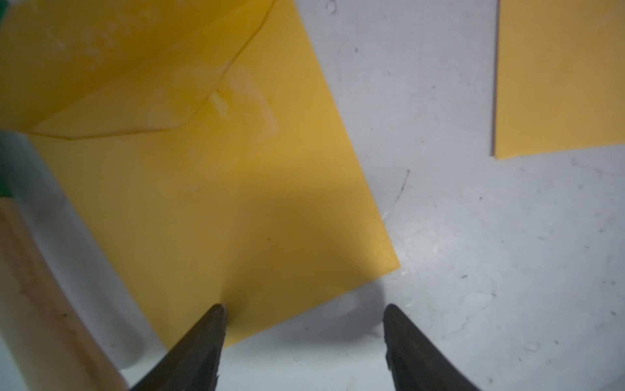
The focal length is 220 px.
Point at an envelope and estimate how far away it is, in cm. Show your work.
Position in the image: (202, 186)
Opposite edges: (67, 197), (329, 91)
Span in pixels = √((329 - 67)² + (197 - 91)²) = 283 px
Real span ≈ 11.0 cm
Depth = focal length × real span / span in pixels = 220 × 11.0 / 283 = 8.6 cm
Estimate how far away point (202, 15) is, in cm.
7.5
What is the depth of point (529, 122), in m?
0.084
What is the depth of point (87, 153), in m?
0.084
